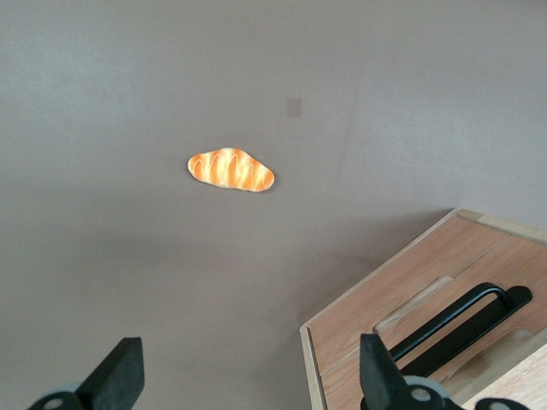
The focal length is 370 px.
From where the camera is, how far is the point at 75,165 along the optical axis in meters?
0.575

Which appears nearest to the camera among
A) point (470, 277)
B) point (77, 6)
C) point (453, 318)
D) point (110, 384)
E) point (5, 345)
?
point (110, 384)

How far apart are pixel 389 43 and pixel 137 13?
37.8 cm

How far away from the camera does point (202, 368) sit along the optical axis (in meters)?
0.627

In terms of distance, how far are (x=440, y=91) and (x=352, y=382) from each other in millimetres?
438

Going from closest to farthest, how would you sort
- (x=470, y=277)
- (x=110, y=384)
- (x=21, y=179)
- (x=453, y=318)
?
(x=110, y=384), (x=453, y=318), (x=470, y=277), (x=21, y=179)

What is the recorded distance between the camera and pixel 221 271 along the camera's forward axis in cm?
60.3

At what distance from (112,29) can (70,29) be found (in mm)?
61

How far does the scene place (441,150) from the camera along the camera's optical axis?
0.577m

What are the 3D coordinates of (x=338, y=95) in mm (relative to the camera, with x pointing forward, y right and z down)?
(563, 99, -167)

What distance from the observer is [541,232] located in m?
0.402

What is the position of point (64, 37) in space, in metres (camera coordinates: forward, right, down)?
(0.546, -0.310, -0.248)

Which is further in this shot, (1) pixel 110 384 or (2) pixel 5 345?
(2) pixel 5 345

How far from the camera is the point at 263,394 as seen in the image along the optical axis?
0.635 metres

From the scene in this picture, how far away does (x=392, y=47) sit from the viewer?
1.818ft

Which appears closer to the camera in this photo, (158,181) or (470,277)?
(470,277)

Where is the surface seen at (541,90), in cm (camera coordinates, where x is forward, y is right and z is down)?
(56.6, 41.6, -17.7)

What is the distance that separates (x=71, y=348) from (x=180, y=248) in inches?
10.06

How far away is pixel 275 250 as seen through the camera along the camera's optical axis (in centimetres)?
59.8

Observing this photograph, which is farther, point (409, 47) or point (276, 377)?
point (276, 377)

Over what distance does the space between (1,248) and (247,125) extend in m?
0.443

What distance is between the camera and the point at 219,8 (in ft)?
1.785

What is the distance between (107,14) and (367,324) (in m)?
0.575
